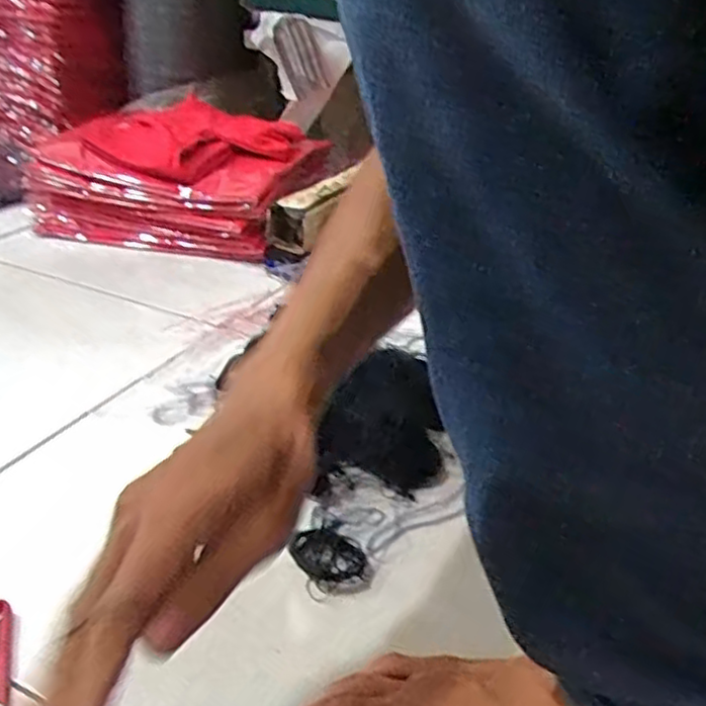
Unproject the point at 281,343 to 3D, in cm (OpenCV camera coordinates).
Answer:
(-3.7, -0.5, 38.0)

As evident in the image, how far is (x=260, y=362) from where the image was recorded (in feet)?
1.225

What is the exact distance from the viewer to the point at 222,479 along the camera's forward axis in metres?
0.308

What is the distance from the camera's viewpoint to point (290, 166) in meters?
0.962

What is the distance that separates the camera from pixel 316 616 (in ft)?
1.456

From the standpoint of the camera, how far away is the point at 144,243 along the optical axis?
949 mm

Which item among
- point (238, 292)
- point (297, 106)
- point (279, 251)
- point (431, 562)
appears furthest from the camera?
point (297, 106)

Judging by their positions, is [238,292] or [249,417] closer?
[249,417]

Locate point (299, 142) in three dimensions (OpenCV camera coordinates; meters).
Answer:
(-0.074, -0.293, 1.012)

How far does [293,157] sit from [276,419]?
0.705m

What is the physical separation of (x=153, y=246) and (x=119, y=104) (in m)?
0.322

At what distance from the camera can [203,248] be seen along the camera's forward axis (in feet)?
2.943

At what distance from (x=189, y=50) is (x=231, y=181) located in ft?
1.158

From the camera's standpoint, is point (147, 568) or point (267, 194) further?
point (267, 194)

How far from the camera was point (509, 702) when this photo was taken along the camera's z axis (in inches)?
13.54

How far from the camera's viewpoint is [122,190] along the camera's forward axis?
956 mm

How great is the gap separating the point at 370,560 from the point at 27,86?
1.035m

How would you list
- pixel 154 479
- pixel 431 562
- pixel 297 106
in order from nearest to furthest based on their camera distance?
pixel 154 479 < pixel 431 562 < pixel 297 106

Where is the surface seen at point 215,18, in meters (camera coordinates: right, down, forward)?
(-0.223, -0.545, 1.189)

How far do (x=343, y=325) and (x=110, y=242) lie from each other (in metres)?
0.644

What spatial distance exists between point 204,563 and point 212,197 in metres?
0.667

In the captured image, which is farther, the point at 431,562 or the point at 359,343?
the point at 431,562

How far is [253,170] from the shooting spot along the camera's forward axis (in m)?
0.909
